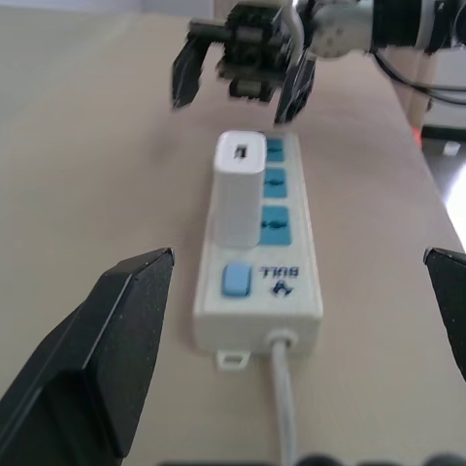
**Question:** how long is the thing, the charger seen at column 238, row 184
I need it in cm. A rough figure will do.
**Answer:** Roughly 6 cm.

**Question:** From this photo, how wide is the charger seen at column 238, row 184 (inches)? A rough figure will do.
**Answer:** The charger seen at column 238, row 184: about 1 in.

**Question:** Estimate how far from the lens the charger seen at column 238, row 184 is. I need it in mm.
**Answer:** Maybe 173 mm.

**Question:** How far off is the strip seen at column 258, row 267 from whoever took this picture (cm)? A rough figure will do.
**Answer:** I'd estimate 19 cm.

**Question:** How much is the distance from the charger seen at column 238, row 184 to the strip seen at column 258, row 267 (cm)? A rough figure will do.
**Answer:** Straight line: 4 cm.

